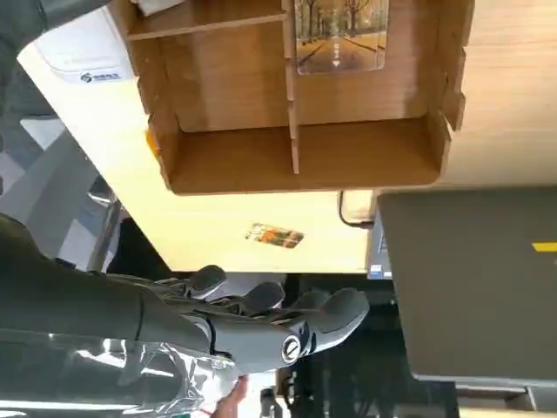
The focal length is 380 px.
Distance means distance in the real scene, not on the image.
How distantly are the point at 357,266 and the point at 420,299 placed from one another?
14.82 inches

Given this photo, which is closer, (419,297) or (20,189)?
(419,297)

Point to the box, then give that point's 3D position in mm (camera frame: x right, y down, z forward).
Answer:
(301, 156), at (17, -40, 288)

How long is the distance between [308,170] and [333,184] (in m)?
0.02

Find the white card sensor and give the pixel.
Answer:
(79, 52)

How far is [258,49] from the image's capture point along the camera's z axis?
0.884 feet

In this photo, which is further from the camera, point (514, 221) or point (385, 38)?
point (514, 221)

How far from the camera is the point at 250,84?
28.8 cm

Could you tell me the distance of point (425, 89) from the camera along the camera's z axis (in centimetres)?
28.3

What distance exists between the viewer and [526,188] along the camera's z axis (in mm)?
420

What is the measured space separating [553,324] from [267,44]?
295mm

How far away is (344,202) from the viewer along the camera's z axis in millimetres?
512

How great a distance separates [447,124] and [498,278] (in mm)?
161

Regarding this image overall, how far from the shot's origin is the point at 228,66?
27.9 cm

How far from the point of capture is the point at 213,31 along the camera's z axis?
0.860ft

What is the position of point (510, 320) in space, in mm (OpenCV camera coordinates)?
(177, 85, 298)

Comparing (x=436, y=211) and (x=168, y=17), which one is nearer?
(x=168, y=17)

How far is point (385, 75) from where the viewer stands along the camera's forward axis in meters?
0.28

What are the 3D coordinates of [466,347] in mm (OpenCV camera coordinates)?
(137, 102, 284)
